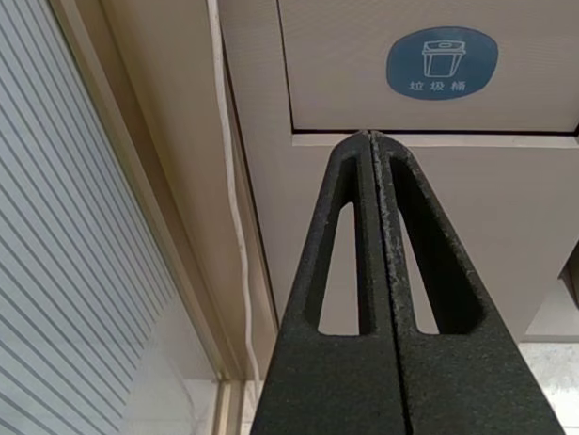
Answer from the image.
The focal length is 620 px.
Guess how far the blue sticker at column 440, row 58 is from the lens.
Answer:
About 56.0 cm.
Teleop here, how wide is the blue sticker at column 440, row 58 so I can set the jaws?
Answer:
Roughly 10.0 cm.
